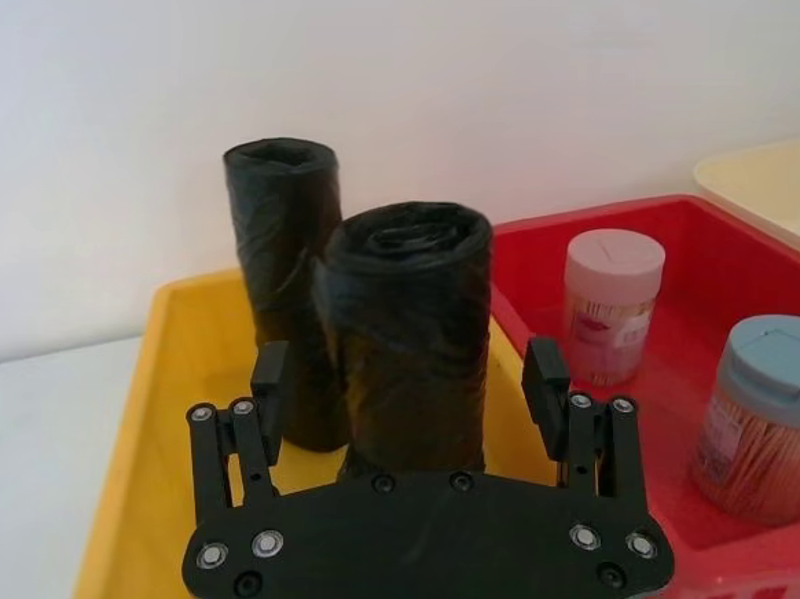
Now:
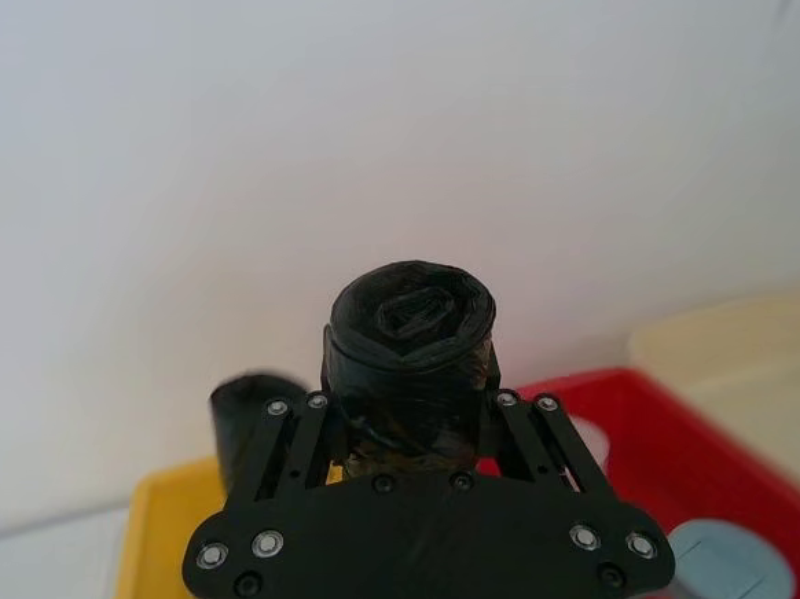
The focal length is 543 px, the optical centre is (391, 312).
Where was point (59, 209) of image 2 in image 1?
out of view
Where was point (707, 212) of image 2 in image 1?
out of view
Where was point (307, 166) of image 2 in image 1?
out of view
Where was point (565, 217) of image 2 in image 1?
[634, 18]
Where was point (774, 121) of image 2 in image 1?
out of view
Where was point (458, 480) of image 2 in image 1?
on the gripper
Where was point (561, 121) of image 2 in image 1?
out of view
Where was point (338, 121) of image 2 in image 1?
out of view
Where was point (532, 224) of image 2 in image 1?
[595, 24]
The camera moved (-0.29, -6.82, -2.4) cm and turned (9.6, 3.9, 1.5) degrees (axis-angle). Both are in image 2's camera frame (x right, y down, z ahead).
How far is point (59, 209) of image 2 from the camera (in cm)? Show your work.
Match in image 1: out of view, so can't triangulate
Depth ≈ 32.1 cm
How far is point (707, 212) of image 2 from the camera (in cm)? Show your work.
Match in image 1: out of view, so can't triangulate
Depth ≈ 50.2 cm
